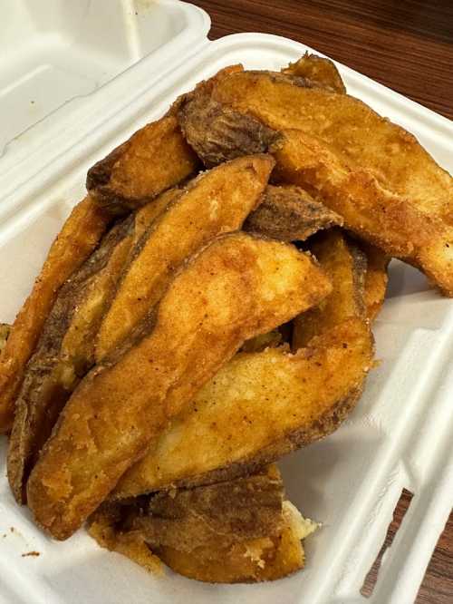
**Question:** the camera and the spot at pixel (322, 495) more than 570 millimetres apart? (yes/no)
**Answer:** no

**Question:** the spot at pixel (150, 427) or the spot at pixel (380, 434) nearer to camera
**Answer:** spot at pixel (150, 427)

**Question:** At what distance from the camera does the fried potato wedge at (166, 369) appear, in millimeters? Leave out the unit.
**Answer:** 264

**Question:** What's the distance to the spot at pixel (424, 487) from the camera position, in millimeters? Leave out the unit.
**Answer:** 295

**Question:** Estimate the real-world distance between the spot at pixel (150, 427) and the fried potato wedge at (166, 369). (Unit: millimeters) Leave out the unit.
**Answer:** 17

